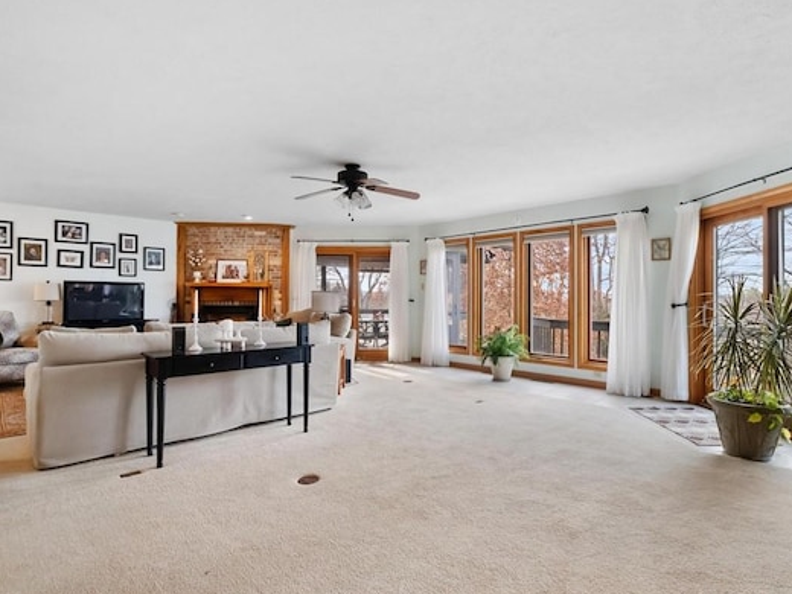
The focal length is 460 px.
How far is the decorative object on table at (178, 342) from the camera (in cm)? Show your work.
Edge pixels: (178, 326), (178, 355)
Actual span ≈ 21.0 cm
Apparent span = 355 - 326 = 29 px
Distance from the camera = focal length * actual span / apparent span = 460 * 21.0 / 29 = 333.1 cm
